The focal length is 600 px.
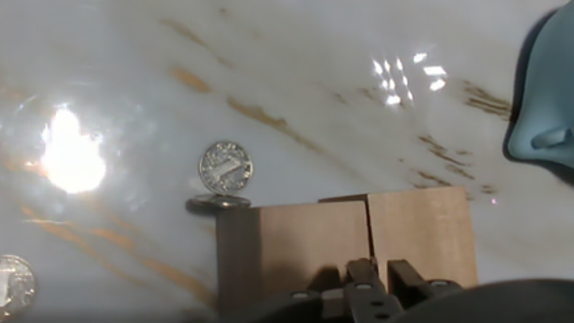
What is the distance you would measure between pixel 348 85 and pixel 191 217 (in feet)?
0.336

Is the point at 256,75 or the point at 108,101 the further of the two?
the point at 256,75

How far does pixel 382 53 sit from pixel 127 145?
0.138 metres

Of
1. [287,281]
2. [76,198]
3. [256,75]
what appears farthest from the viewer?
[256,75]

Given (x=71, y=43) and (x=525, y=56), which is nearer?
(x=71, y=43)

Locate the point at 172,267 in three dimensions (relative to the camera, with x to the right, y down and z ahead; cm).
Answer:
(-4.9, 4.5, 25.7)

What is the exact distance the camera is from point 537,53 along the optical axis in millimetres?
327

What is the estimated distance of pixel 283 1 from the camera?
0.291 metres

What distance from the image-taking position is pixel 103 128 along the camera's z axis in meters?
0.252

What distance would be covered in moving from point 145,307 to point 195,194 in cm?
5.1

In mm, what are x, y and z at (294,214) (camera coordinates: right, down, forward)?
(3, 20, 228)

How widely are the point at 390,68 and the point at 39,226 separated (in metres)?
0.184

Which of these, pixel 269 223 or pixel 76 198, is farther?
pixel 76 198

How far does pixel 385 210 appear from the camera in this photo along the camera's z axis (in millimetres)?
244

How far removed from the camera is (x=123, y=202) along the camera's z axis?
0.252 metres

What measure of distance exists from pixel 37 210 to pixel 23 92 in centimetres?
4.8

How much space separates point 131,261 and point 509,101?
22.1 cm

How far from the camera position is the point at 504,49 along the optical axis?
0.340 meters

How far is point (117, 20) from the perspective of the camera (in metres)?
0.259

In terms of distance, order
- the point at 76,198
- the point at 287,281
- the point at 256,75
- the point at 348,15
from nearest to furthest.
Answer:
1. the point at 287,281
2. the point at 76,198
3. the point at 256,75
4. the point at 348,15

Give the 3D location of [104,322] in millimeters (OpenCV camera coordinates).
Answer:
(-73, 65, 244)

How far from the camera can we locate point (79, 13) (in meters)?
0.253

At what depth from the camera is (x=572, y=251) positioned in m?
0.342
